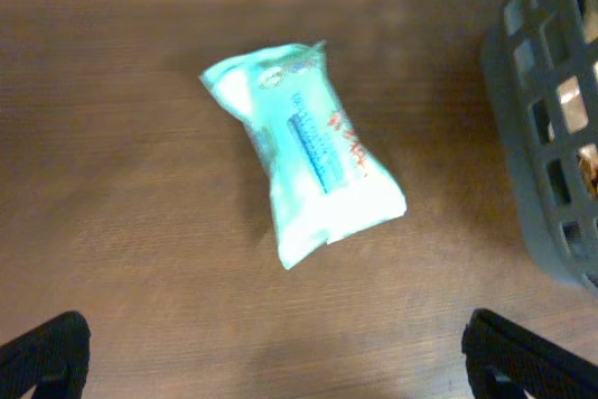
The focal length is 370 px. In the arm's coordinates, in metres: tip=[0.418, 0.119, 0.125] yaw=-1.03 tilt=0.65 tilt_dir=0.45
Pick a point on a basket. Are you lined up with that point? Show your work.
Basket: at (571, 117)
Going straight down, the gripper lands at: (272, 297)
Error right in the image ≈ 0.149 m
Error up in the image ≈ 0.093 m
Image right, in the arm's axes = (cos(yaw), sin(yaw)) = (cos(-1.03), sin(-1.03)) = (0.515, -0.857)
Image up, in the arm's axes = (-sin(yaw), cos(yaw)) = (0.857, 0.515)
Move = error right × image right + error up × image up = 0.149 × (0.515, -0.857) + 0.093 × (0.857, 0.515) = (0.156, -0.080) m
Target = tip + move = (0.418, 0.119) + (0.156, -0.080) = (0.574, 0.039) m
Length of the move = √(0.156² + (-0.080)²) = 0.175 m
Lined up (within 0.02 m)? 0.175 ≥ 0.02, so no
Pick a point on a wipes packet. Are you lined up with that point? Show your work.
Wipes packet: at (335, 192)
Going straight down, the gripper lands at: (272, 297)
Error right in the image ≈ 0.036 m
Error up in the image ≈ 0.061 m
Image right, in the arm's axes = (cos(yaw), sin(yaw)) = (cos(-1.03), sin(-1.03)) = (0.515, -0.857)
Image up, in the arm's axes = (-sin(yaw), cos(yaw)) = (0.857, 0.515)
Move = error right × image right + error up × image up = 0.036 × (0.515, -0.857) + 0.061 × (0.857, 0.515) = (0.071, 0.001) m
Target = tip + move = (0.418, 0.119) + (0.071, 0.001) = (0.489, 0.120) m
Length of the move = √(0.071² + 0.001²) = 0.071 m
Lined up (within 0.02 m)? 0.071 ≥ 0.02, so no
